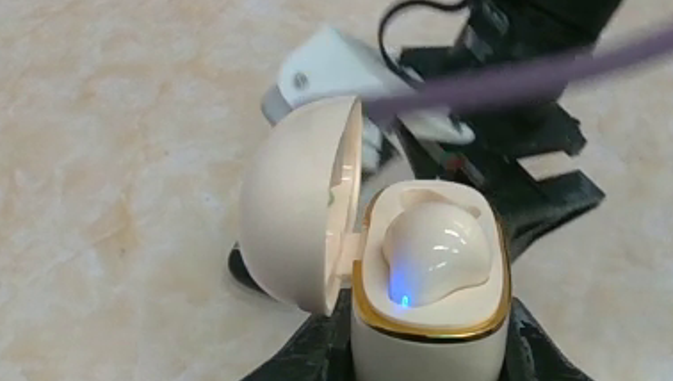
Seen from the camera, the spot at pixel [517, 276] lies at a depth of 48.3 centimetres.
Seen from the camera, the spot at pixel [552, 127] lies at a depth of 36.1 centimetres.
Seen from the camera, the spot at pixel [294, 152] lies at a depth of 11.3 centimetres.
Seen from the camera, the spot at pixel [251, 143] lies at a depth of 56.6 centimetres.
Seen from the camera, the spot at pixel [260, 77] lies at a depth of 61.0 centimetres.
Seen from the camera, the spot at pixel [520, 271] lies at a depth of 48.6 centimetres.
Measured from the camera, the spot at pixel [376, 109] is 30.4 centimetres away.
